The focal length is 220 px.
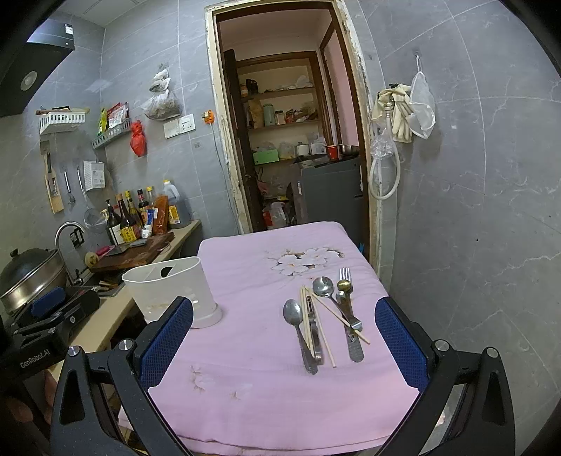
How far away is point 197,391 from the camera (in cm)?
22.5

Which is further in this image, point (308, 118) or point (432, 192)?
point (308, 118)

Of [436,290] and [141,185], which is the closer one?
[436,290]

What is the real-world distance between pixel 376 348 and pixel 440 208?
2.258 feet

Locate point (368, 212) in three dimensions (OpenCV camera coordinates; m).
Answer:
(0.507, -0.140, 1.183)

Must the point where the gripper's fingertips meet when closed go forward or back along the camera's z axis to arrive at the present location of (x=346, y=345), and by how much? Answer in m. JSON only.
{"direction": "forward", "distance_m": 0.165}

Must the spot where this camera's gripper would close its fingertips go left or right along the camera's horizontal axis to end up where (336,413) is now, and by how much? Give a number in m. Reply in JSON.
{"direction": "right", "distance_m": 0.066}

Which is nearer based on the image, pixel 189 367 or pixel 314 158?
pixel 189 367

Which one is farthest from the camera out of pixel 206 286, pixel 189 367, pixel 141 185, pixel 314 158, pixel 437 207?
pixel 314 158

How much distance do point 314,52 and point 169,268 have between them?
96.60 inches

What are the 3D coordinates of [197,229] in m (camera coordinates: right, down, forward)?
(-0.456, -0.039, 1.107)

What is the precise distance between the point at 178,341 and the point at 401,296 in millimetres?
1327

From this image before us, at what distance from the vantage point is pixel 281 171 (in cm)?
220.0

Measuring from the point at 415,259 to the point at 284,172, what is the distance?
163.2 cm

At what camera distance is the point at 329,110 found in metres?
1.912

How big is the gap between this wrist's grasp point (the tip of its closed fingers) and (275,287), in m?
0.348

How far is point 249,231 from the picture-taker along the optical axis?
1.148 meters

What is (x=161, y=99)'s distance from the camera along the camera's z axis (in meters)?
0.755

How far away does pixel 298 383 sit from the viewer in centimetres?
24.4

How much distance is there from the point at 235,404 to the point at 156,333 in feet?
0.734

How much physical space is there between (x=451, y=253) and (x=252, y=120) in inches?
82.76

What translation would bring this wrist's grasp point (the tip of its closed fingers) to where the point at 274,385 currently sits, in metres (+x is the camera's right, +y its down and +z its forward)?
(-0.011, 0.165, 0.112)

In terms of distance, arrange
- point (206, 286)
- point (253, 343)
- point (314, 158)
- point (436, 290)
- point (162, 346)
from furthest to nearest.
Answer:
point (314, 158) > point (436, 290) > point (206, 286) > point (253, 343) > point (162, 346)

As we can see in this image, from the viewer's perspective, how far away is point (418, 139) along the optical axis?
0.713 meters

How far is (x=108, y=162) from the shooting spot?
0.921m

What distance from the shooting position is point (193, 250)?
1.148m

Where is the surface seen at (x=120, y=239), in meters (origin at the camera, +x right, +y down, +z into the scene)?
(-0.833, 0.016, 0.883)
